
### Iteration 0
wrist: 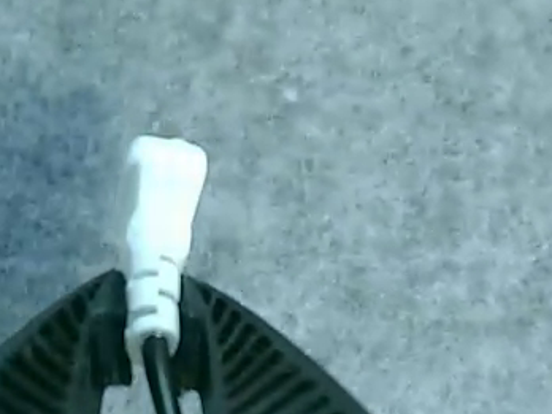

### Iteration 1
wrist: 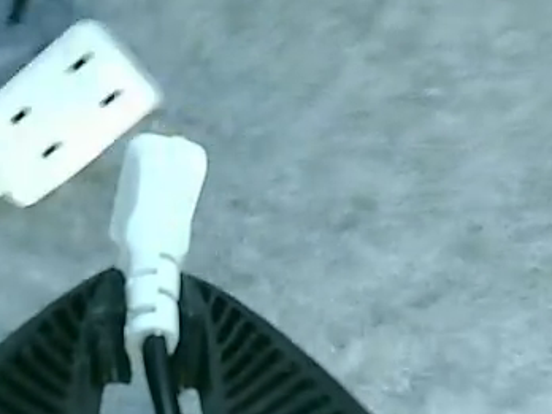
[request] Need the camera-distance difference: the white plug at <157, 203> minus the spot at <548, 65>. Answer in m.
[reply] -0.085 meters
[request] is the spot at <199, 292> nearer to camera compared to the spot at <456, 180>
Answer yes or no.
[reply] yes
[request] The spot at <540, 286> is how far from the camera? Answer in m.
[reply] 0.232 meters
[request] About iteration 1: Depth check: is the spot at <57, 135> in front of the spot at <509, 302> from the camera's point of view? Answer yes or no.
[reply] yes
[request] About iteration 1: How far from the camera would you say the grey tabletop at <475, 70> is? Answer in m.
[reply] 0.215 meters
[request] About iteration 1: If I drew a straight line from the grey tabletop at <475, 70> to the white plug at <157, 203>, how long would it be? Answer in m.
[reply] 0.121 meters
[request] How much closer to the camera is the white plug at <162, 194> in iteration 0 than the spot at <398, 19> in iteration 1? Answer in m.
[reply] 0.079 meters
